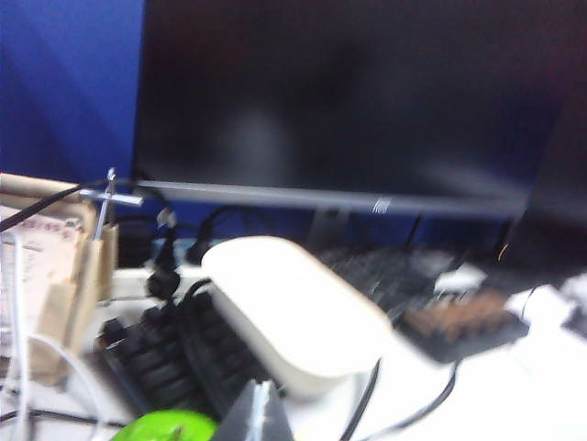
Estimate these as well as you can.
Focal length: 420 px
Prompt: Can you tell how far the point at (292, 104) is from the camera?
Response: 44.8 centimeters.

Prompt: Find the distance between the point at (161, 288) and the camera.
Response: 41.4 centimeters.

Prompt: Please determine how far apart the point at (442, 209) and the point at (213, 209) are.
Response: 33.6 centimeters.

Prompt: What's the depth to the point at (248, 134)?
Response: 43.9 centimeters.

